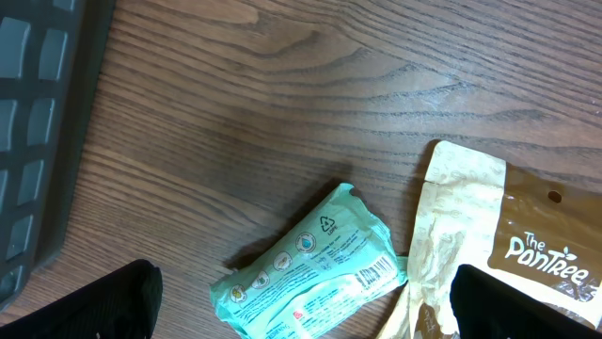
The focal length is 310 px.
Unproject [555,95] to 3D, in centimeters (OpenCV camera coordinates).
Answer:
(15.3, -4.5, 18.2)

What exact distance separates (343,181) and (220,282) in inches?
4.24

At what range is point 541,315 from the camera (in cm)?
6.3

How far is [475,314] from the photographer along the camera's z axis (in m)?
0.08

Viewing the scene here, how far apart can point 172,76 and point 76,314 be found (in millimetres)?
172

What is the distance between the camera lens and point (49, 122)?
169 millimetres

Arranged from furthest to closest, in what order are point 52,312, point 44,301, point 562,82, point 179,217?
point 44,301, point 179,217, point 562,82, point 52,312

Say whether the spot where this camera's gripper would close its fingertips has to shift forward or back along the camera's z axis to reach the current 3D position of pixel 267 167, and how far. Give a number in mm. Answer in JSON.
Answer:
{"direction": "forward", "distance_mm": 114}

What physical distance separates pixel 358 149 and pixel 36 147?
0.611 feet

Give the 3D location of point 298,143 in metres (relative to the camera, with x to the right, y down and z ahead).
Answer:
(-0.002, -0.018, 0.204)

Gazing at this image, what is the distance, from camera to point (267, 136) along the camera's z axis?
205mm

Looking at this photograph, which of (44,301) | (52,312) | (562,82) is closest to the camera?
(52,312)

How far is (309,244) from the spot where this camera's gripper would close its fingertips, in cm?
9.2

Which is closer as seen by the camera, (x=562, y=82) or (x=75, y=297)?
(x=75, y=297)

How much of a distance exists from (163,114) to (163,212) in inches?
2.81

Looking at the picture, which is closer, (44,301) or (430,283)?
(430,283)

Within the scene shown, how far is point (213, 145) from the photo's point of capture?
210mm

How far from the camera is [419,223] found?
185 mm

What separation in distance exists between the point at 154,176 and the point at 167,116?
45mm

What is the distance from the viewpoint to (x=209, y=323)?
24.1 cm

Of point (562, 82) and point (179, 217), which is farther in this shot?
point (179, 217)

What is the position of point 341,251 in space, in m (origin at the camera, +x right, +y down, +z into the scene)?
(0.024, 0.050, 0.189)

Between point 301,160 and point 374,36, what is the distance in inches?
3.54

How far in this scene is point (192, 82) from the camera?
203 mm

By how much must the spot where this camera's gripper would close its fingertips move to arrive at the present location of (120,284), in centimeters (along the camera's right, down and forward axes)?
(-4.6, -0.4, -1.6)

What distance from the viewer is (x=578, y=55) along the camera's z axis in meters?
0.18

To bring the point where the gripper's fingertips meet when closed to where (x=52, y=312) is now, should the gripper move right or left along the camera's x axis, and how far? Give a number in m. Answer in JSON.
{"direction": "left", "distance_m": 0.050}
